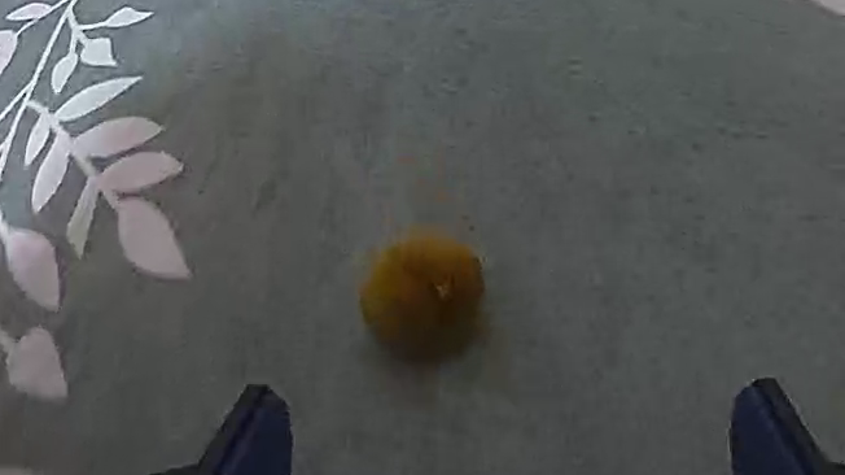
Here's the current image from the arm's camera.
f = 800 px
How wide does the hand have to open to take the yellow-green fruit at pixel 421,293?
About 26 millimetres
